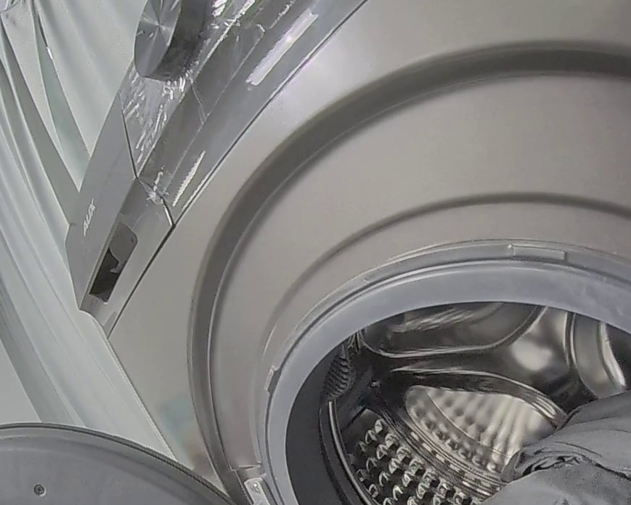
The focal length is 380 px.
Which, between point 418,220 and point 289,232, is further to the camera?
point 289,232

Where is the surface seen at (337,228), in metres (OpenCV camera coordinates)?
(0.010, -0.011, 0.178)

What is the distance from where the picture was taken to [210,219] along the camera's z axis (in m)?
0.213

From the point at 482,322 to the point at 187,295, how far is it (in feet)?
1.092

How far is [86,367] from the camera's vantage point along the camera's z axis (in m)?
1.564

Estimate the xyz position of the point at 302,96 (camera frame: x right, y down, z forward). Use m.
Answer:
(-0.006, -0.068, 0.163)

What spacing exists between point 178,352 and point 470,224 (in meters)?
0.228

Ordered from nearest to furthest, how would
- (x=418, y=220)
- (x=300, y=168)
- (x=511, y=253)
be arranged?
(x=511, y=253) < (x=418, y=220) < (x=300, y=168)

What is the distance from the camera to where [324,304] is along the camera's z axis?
0.186 m

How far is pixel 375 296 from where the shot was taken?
0.543ft

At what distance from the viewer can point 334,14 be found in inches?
5.72

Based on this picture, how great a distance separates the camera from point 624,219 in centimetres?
10.8

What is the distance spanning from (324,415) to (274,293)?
0.134 metres

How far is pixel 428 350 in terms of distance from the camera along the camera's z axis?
1.535 ft

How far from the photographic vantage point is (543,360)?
1.204 ft

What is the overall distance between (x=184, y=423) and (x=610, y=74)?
0.359m

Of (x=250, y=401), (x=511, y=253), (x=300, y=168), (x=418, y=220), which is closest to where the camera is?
(x=511, y=253)

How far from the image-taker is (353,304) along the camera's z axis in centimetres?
17.2

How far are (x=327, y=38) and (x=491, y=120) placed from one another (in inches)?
2.85

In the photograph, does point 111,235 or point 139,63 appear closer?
point 139,63

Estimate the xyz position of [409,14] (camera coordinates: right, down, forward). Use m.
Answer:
(0.033, -0.089, 0.131)

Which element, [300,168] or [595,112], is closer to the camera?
[595,112]

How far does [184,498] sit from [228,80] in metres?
0.285
